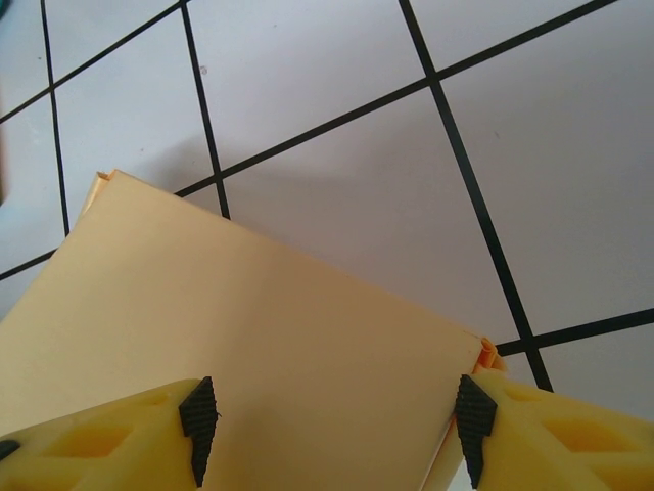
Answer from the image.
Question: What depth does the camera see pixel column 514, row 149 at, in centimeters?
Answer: That's 13.7cm.

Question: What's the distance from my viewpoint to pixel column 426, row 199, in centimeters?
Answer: It's 14.6cm away.

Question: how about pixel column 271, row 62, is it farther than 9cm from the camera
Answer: yes

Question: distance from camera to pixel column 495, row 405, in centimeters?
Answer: About 7.4cm.

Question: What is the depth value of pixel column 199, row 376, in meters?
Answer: About 0.111m.

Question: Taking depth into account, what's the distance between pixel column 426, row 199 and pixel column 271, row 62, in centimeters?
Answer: roughly 9.6cm

